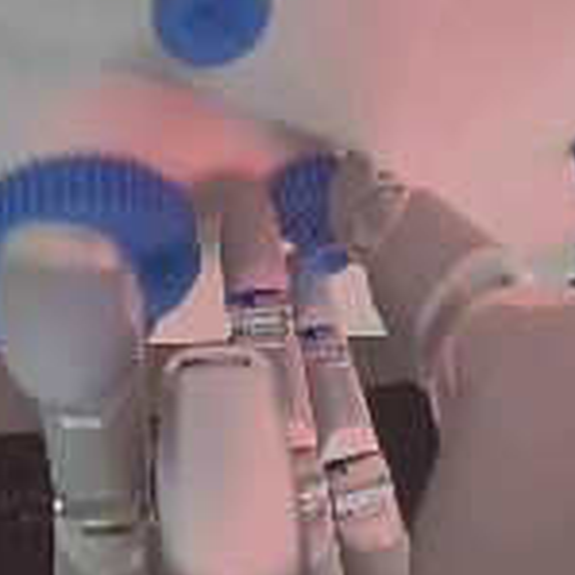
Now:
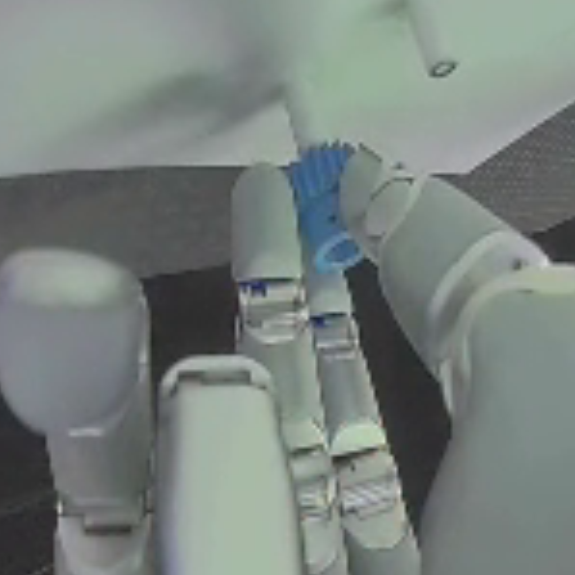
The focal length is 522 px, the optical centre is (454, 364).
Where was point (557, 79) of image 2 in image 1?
[549, 275]
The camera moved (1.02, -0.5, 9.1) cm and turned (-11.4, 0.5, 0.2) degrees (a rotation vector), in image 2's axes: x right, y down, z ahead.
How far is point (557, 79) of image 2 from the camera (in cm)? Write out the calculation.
Match in image 1: (549, 275)
Lens distortion: too large to triangulate
Estimated depth ≈ 22.5 cm
